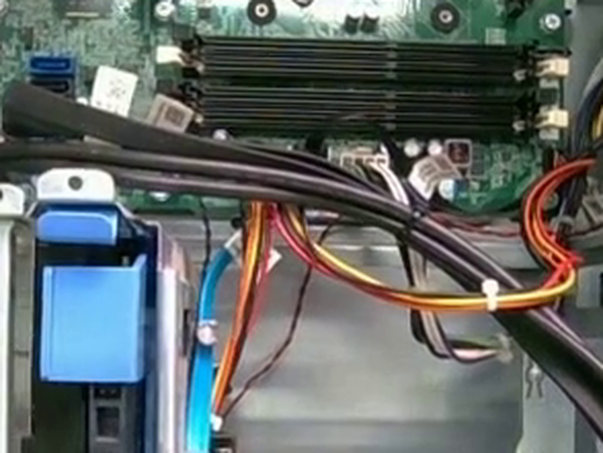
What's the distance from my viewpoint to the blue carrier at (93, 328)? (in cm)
18.2 centimetres
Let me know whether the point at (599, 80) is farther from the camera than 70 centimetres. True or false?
false
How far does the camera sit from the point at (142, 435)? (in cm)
19.2 centimetres
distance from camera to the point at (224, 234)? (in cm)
33.6 centimetres
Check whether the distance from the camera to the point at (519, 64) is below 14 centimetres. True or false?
false
